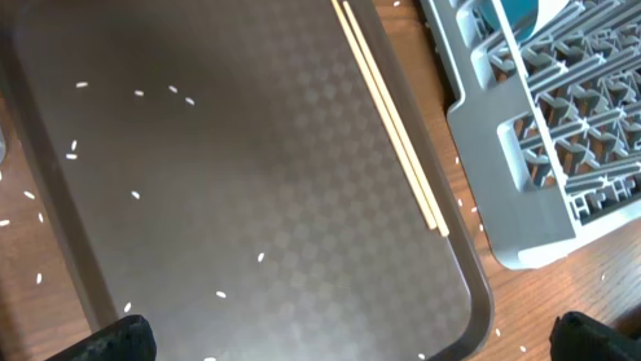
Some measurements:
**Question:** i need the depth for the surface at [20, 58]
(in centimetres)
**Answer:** 31.6 centimetres

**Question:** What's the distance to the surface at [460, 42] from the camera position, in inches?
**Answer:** 14.6 inches

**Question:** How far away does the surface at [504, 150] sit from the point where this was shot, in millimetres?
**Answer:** 353 millimetres

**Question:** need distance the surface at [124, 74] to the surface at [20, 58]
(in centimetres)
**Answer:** 6.7 centimetres

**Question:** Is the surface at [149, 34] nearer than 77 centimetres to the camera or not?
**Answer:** yes

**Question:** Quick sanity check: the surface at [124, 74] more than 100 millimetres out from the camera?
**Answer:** yes

